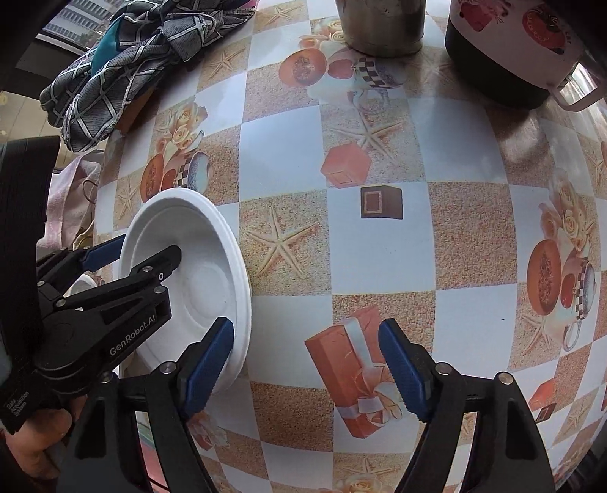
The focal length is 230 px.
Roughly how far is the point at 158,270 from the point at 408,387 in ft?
0.49

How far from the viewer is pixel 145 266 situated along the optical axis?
124 mm

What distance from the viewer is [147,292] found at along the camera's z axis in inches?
4.05

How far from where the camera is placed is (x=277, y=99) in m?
0.15

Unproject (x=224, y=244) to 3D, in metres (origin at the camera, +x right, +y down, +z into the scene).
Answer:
(-0.037, -0.006, 0.104)

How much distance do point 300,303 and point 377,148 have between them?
0.358 ft

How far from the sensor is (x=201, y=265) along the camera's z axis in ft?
0.54

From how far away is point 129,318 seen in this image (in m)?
0.08

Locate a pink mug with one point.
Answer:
(512, 49)

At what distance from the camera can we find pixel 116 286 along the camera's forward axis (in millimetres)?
96

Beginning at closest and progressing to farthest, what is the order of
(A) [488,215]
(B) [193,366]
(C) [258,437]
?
(B) [193,366] < (A) [488,215] < (C) [258,437]

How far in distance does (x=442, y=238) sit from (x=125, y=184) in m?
0.31

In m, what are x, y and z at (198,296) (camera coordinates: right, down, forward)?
(-0.083, 0.029, 0.167)

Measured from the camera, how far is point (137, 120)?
0.20 metres

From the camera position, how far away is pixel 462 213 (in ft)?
0.38

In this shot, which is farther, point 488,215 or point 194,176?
point 194,176

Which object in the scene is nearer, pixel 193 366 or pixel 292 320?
pixel 193 366

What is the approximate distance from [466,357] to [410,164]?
127mm
